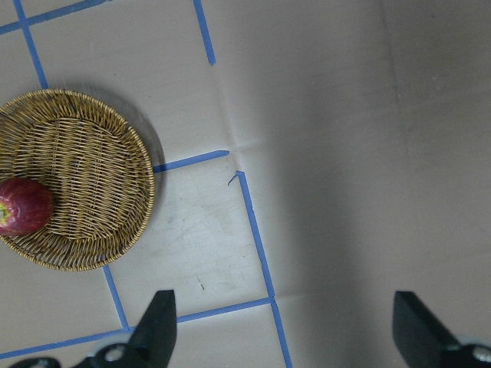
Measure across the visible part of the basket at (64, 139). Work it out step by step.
True size ≈ 24.3 cm
Edge pixels: (77, 93), (77, 270)
Size in pixels = 270 - 93 = 177 px
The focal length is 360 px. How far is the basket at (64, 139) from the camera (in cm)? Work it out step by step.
Distance from the camera = focal length × true size / size in pixels = 360 × 24.3 / 177 = 49.4 cm
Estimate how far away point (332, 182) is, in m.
0.516
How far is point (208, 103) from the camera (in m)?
0.488
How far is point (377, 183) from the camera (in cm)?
51.9
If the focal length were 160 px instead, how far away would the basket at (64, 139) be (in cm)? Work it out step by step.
Distance from the camera = focal length × true size / size in pixels = 160 × 24.3 / 177 = 22.0 cm
